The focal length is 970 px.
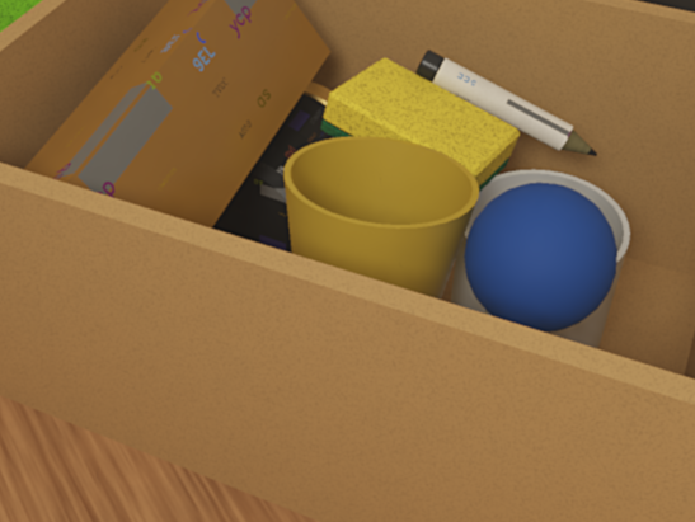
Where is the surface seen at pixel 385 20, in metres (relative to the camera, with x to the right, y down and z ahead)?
(0.023, -0.142, 0.575)

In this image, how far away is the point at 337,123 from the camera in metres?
0.504

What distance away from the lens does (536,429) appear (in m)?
0.366

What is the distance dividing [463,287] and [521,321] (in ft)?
0.294

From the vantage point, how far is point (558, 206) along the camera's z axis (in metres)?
0.406

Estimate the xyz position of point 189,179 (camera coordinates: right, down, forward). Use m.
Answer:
(-0.077, -0.040, 0.474)

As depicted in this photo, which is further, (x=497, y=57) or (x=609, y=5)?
(x=497, y=57)

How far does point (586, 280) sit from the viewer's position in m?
0.403

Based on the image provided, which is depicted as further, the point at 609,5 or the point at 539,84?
the point at 539,84

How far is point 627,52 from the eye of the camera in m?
0.525

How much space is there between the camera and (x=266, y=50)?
1.709 feet

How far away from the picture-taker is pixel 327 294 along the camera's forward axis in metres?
0.365

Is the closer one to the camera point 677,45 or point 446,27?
point 677,45

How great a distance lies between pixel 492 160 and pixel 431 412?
6.18 inches

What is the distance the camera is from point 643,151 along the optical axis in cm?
56.1

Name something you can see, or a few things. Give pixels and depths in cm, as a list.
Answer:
- cup (380,196): 49.5 cm
- marker (501,103): 52.1 cm
- sponge (419,118): 49.9 cm
- box (191,98): 48.0 cm

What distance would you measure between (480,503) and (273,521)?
0.391 feet

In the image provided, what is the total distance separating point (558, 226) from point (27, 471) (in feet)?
0.983
